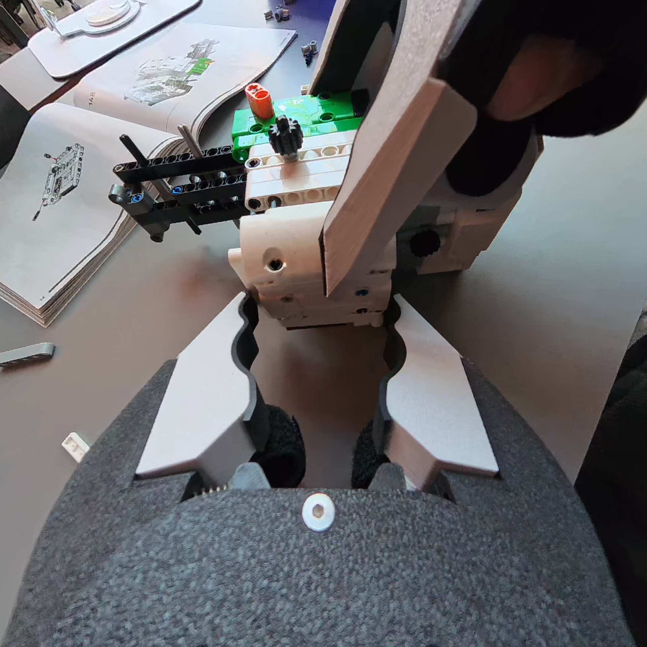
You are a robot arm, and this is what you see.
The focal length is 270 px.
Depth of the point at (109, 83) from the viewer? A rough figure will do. 0.28 m
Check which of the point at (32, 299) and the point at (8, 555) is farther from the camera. the point at (32, 299)
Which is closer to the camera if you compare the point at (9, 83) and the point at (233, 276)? the point at (233, 276)
